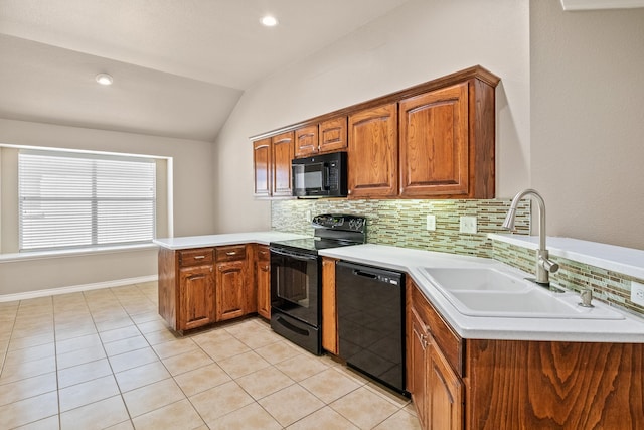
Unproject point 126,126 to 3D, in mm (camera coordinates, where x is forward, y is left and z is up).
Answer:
(4852, 2916, 1319)

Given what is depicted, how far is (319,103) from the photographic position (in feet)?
11.8

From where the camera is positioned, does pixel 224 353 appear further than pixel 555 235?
Yes

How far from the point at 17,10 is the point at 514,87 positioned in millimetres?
4023

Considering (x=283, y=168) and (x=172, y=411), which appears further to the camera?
(x=283, y=168)

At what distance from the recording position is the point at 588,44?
191 cm

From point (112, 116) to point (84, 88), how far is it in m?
0.61

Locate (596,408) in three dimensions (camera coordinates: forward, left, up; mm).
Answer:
(1068, -900, -634)

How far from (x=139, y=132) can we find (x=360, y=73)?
377cm

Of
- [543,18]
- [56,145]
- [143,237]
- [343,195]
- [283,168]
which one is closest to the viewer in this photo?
[543,18]

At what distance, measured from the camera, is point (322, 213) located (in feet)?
11.9

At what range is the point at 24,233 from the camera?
450 cm

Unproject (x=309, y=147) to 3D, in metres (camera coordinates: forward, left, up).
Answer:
(3.23, 0.12, 0.67)

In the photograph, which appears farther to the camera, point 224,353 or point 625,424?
point 224,353

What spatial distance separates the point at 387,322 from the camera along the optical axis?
2.18m

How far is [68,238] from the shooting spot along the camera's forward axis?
15.9 feet

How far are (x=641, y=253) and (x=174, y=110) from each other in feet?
17.0

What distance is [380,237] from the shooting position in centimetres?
301

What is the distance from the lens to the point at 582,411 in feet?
3.54

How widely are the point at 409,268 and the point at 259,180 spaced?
251 centimetres

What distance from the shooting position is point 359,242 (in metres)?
3.08

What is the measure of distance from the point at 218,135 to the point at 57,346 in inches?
148

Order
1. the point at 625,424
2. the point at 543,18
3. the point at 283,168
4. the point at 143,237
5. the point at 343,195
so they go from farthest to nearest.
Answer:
the point at 143,237 > the point at 283,168 > the point at 343,195 > the point at 543,18 > the point at 625,424
